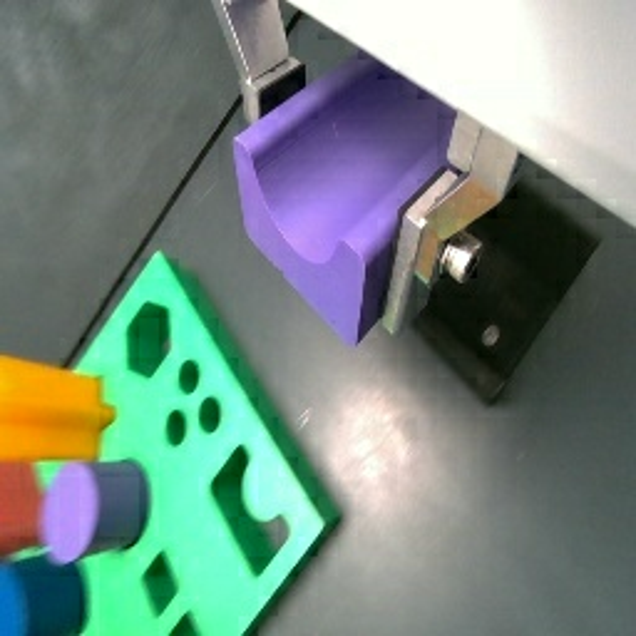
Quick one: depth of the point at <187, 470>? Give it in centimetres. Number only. 29.9
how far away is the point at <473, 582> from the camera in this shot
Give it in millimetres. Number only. 266
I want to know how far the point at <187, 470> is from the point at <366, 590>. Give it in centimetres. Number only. 15.1
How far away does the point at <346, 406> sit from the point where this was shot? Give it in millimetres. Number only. 318
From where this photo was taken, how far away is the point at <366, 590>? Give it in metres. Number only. 0.288
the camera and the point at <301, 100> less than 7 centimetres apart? no
